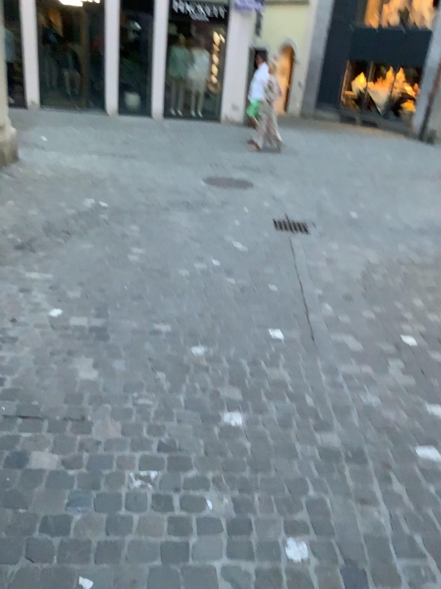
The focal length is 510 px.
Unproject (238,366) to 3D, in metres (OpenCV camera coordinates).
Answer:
(0.10, 0.39, 2.77)

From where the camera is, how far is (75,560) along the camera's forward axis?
1534 mm

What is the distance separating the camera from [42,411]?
2.19m

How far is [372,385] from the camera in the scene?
2.73m

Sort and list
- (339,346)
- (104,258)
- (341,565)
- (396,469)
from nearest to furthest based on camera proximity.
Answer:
(341,565)
(396,469)
(339,346)
(104,258)

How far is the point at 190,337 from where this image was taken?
3.04 meters

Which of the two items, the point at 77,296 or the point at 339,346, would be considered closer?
the point at 339,346

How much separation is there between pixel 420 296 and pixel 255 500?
280 cm

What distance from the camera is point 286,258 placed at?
4744mm

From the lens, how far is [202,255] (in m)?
4.54

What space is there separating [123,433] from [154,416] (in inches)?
6.9

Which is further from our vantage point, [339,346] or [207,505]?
[339,346]

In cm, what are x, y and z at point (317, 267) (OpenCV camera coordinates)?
(88, -24, 459)

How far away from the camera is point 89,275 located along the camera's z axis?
151 inches

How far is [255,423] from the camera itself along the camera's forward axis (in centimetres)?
229

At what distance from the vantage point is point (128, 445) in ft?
6.75

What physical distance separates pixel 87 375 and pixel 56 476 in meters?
0.70

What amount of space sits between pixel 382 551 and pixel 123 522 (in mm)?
866

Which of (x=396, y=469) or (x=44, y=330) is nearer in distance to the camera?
(x=396, y=469)

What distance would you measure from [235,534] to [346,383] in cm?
124

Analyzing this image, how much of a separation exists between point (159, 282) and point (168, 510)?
2260mm

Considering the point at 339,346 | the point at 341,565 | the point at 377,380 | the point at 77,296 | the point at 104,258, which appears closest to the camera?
the point at 341,565

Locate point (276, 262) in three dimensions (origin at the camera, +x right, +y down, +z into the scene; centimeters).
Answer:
(51, -28, 459)
